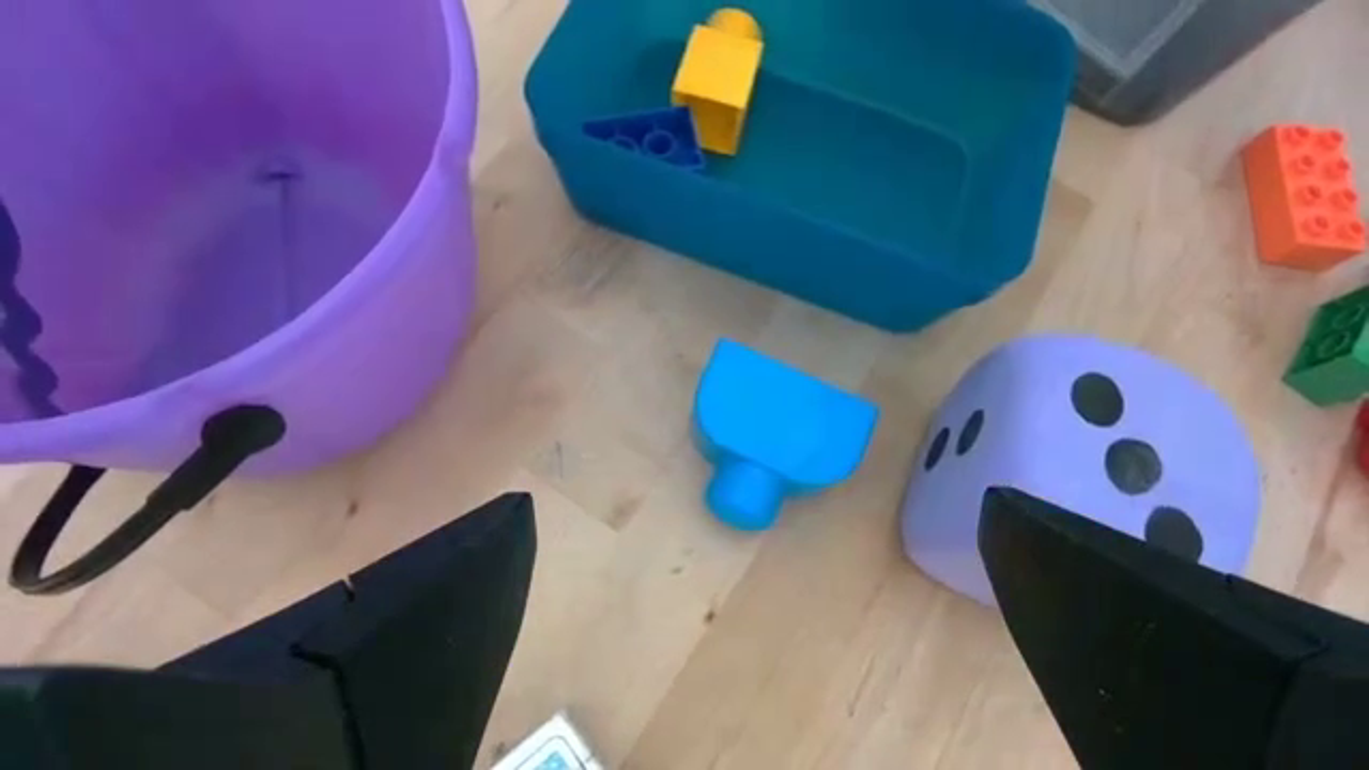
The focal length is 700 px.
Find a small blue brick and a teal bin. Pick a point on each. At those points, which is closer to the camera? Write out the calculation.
Small blue brick: pixel (781, 426), depth ≈ 24.6 cm
Teal bin: pixel (867, 210), depth ≈ 31.1 cm
Compare the depths: 24.6 < 31.1
Closer: small blue brick
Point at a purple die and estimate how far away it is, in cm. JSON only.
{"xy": [1077, 420], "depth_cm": 20.4}
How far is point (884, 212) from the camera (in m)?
0.311
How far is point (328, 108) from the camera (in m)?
0.265
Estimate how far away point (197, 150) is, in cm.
27.0
